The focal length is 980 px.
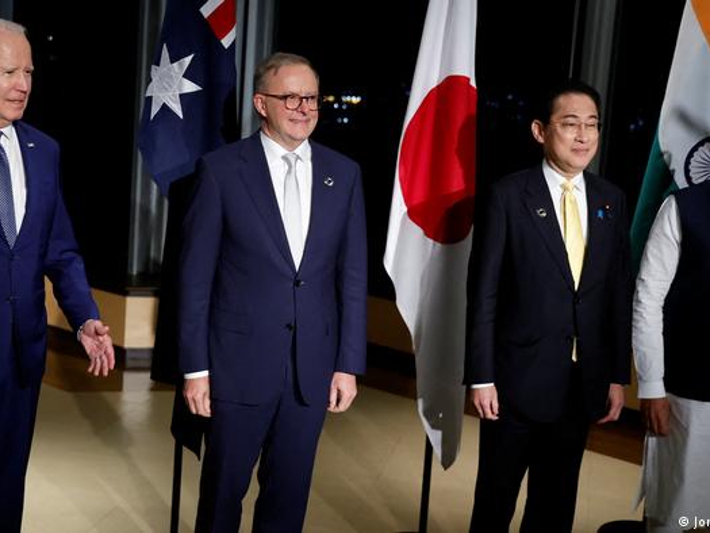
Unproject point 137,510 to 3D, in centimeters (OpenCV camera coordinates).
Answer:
(-82, 92, 374)

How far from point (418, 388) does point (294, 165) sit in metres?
1.00

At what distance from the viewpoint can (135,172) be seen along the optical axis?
22.6 ft

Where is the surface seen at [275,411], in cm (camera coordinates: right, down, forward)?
(-21, 39, 263)

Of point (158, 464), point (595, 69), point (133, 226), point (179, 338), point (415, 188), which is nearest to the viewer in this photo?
point (179, 338)

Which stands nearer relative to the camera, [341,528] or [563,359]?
[563,359]

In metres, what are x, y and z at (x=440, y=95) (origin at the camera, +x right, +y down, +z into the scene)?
(0.28, -0.56, 3.23)

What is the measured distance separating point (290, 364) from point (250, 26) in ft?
14.8

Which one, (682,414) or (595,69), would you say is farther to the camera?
(595,69)

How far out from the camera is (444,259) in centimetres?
318

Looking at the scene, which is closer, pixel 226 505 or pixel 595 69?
pixel 226 505

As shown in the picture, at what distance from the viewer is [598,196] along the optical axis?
273cm

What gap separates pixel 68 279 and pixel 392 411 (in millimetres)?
3147

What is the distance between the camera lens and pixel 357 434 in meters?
5.00

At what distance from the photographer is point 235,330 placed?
2.55 m

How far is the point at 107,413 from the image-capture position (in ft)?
16.8

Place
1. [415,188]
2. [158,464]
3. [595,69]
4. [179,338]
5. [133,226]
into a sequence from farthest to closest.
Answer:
[133,226] > [595,69] > [158,464] > [415,188] > [179,338]

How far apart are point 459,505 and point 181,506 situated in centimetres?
111

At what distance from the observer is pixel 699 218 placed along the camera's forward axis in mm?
2795

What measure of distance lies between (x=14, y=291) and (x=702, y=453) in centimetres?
195

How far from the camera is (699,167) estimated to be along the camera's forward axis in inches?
132

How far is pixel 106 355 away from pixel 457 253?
1.18 meters

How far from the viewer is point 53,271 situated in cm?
268
